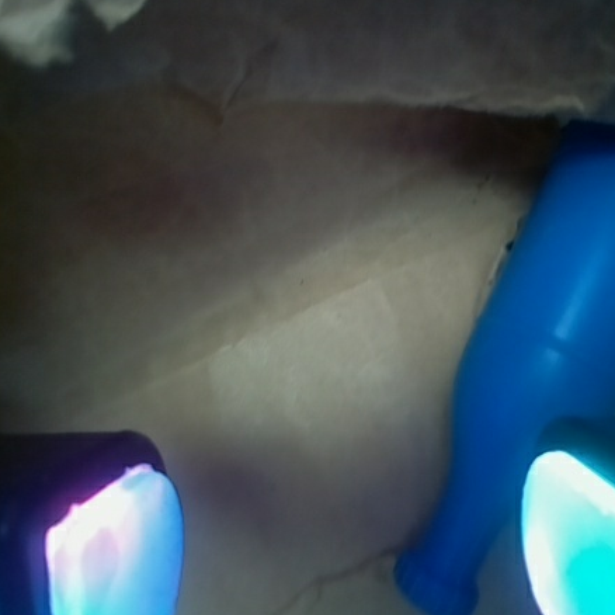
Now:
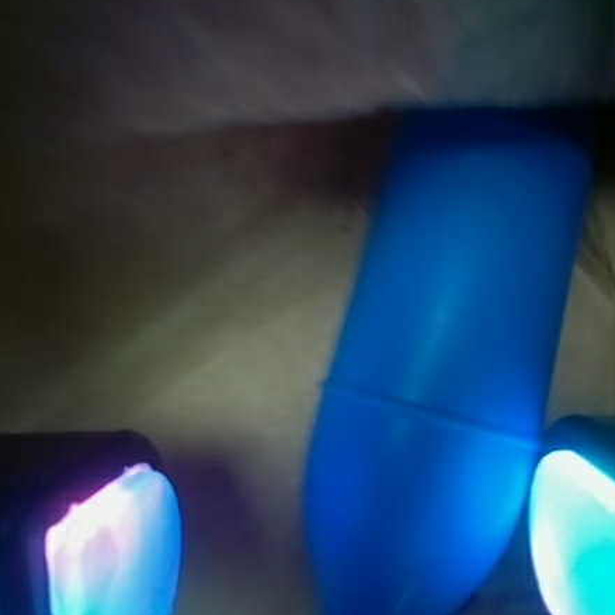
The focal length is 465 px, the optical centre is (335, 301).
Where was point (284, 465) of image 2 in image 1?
[404, 371]
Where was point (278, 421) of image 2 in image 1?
[404, 339]
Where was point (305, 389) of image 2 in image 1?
[427, 319]
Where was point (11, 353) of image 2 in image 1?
[207, 252]
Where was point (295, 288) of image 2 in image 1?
[430, 241]
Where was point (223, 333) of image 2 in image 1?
[370, 266]
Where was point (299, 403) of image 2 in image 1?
[422, 328]
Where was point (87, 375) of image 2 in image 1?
[262, 279]
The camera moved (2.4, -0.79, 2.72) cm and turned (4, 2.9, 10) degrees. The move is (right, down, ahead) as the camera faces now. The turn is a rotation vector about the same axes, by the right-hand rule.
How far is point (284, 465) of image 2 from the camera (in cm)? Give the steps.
Same point in image 1: (404, 371)
Lens distortion: small
Corrected for the turn = (404, 371) rotated by (-4, -2.9, -10) degrees = (395, 393)
Parallax in x = 395 - 284 = 111 px
Pixels from centre = 395 - 335 = 60 px
Depth = (focal length * move right - pixels from centre * move ahead) / parallax = (465 * 2.4 - 60 * 2.72) / 111 = (1116 - 163.2) / 111 = 952.8 / 111 = 8.6 cm
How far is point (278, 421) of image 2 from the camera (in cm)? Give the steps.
Same point in image 1: (404, 339)
Lens distortion: small
Corrected for the turn = (404, 339) rotated by (-4, -2.9, -10) degrees = (389, 361)
Parallax in x = 389 - 278 = 111 px
Pixels from centre = 389 - 335 = 54 px
Depth = (focal length * move right - pixels from centre * move ahead) / parallax = (465 * 2.4 - 54 * 2.72) / 111 = (1116 - 146.88) / 111 = 969.12 / 111 = 8.7 cm
